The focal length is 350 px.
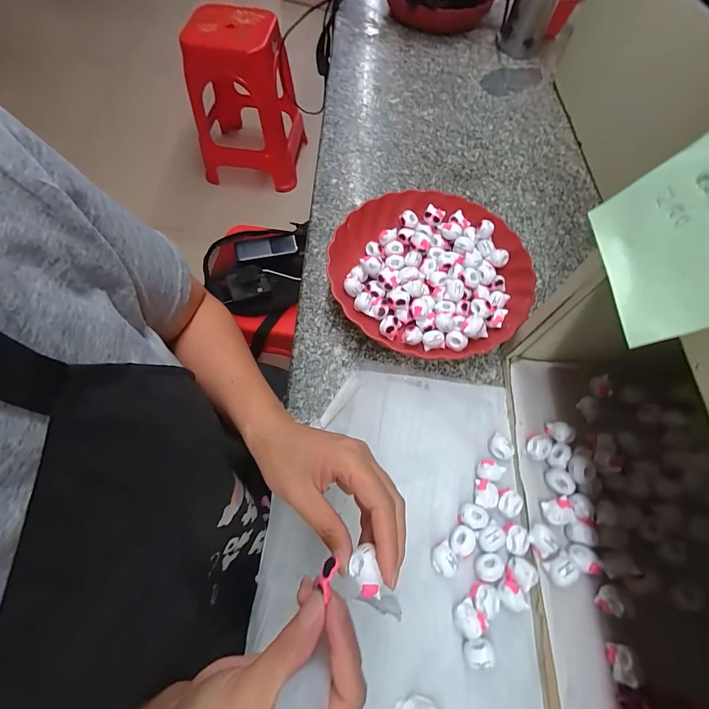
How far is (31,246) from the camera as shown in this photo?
166 mm

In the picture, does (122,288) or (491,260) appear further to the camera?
(491,260)

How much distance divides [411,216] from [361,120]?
0.28 meters

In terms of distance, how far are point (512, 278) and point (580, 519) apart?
27.3 cm

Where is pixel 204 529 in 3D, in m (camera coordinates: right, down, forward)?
(-0.103, 0.120, 0.238)

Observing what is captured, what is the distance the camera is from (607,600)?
11.35 inches

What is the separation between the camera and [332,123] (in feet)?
1.99

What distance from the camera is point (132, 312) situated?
225mm

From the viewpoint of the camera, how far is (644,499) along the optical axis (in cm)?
31.9

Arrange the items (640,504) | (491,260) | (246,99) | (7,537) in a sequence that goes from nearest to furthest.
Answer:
1. (7,537)
2. (640,504)
3. (491,260)
4. (246,99)

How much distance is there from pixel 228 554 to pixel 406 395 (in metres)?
0.23

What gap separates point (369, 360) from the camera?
408 mm

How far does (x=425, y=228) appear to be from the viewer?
450mm

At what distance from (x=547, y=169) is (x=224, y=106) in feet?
6.05

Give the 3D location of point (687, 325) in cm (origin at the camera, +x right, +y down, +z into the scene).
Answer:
(16.3, -1.4, 16.7)

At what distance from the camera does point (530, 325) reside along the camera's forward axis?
346 millimetres

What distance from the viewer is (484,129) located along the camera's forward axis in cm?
61.3

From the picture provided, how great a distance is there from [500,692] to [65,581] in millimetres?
326

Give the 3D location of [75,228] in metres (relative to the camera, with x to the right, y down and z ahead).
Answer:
(-0.145, -0.066, 0.182)

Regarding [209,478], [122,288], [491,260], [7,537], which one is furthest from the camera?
[491,260]

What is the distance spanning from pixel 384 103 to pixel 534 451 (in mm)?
645

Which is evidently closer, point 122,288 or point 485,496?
point 122,288
